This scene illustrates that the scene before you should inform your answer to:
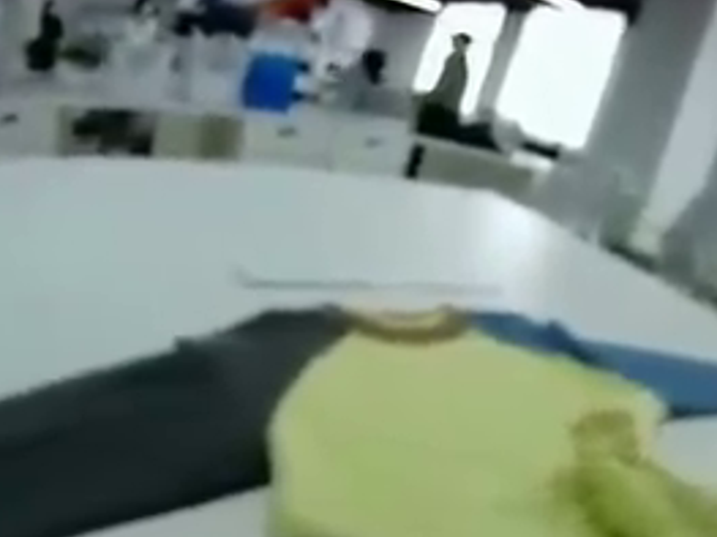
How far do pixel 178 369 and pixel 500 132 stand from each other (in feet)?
9.692

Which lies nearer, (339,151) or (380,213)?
(380,213)

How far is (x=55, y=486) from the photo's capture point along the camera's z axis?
0.238 meters

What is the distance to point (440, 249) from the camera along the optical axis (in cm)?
77.2

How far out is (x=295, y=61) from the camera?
8.062 feet

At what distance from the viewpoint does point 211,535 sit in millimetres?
231

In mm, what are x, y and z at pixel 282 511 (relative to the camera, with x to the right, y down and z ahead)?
(-38, 104, 240)

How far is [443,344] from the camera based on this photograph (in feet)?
1.522

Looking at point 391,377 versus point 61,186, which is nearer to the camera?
point 391,377

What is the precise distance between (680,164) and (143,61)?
3708 millimetres

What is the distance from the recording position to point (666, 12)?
12.624 ft

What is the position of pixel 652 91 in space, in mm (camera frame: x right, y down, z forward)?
(2133, -1488, 3942)

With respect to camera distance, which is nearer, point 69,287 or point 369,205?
point 69,287

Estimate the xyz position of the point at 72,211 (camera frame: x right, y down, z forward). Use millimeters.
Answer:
(-374, -93, 687)

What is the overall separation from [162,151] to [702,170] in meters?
4.270

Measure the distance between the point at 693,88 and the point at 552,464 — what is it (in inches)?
171.52

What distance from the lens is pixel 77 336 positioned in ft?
1.258

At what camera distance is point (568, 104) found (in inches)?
202.78

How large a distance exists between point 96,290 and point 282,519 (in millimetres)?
315

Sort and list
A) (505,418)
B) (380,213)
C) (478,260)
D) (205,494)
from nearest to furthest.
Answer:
1. (205,494)
2. (505,418)
3. (478,260)
4. (380,213)

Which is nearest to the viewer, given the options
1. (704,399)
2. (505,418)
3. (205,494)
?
(205,494)

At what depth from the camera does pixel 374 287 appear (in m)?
0.582

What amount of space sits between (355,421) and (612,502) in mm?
154
